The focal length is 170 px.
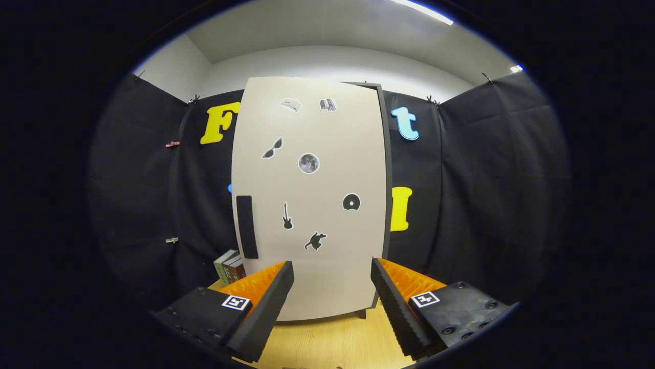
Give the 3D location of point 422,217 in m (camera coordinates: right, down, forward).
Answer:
(0.602, 0.198, 0.976)

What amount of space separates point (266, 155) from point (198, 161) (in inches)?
34.19

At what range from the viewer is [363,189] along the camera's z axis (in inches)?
14.65

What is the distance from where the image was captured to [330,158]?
0.35 meters

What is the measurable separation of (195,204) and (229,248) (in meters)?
0.37

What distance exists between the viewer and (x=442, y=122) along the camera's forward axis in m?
0.94

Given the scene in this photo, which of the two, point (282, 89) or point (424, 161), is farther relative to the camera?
point (424, 161)

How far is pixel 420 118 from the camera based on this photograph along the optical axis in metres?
0.96

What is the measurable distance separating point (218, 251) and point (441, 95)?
7.105 feet

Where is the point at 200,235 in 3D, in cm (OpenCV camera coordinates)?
(-80.0, 31.1, 76.6)

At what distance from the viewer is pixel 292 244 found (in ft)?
1.07

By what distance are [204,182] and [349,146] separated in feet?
3.00

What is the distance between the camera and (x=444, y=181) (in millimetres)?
952

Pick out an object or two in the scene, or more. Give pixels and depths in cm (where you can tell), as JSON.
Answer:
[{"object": "closed cabinet door", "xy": [312, 205], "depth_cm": 33.8}, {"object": "boxes", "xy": [229, 266], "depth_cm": 48.7}, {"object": "wooden table", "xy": [332, 343]}]

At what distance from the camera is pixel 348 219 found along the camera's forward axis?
14.29 inches

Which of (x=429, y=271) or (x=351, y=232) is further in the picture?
(x=429, y=271)

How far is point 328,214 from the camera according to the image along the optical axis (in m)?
0.35
